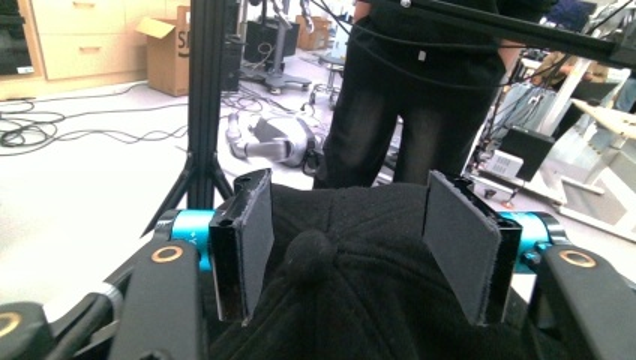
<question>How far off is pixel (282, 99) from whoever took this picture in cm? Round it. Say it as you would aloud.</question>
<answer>Three hundred eight centimetres</answer>
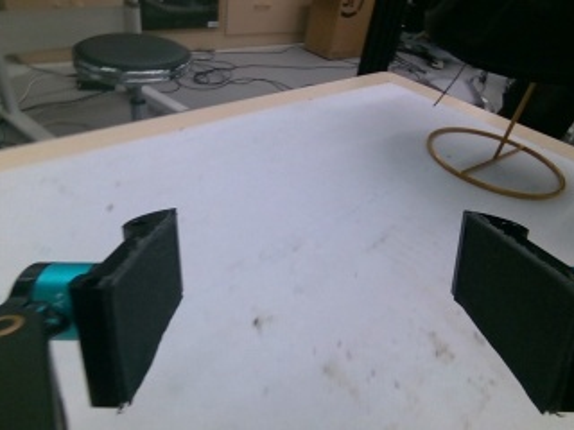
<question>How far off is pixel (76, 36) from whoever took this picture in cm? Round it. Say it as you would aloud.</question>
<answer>One hundred fifty-six centimetres</answer>
